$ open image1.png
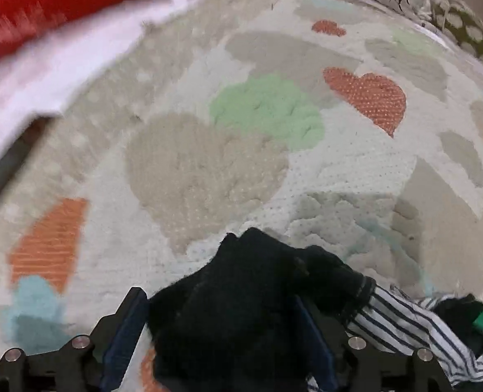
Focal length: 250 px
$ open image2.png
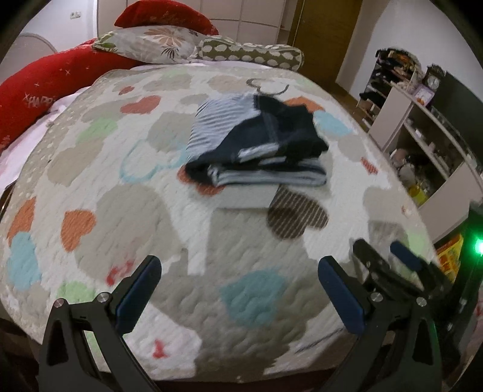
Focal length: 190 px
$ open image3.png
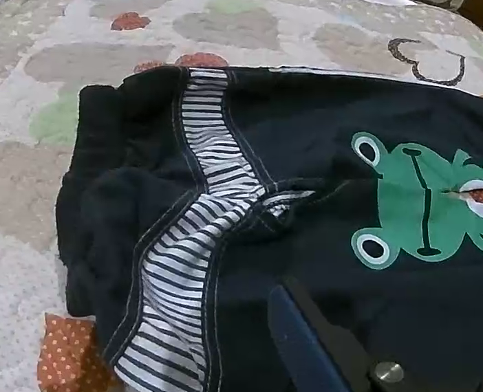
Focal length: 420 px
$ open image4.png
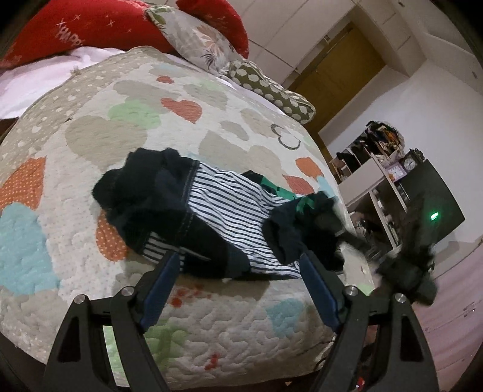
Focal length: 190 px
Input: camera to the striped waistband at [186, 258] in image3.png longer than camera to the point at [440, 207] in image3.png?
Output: nope
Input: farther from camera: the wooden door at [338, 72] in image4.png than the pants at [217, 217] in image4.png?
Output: yep
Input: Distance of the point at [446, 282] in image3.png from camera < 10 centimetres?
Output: nope
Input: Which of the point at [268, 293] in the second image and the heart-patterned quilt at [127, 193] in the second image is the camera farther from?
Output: It would be the heart-patterned quilt at [127, 193] in the second image.
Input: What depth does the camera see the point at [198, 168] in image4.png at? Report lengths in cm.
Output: 21.0 centimetres.
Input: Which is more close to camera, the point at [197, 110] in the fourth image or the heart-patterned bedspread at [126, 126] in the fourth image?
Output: It's the heart-patterned bedspread at [126, 126] in the fourth image.
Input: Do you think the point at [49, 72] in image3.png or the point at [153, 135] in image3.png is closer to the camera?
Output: Pretty sure it's the point at [153, 135] in image3.png.
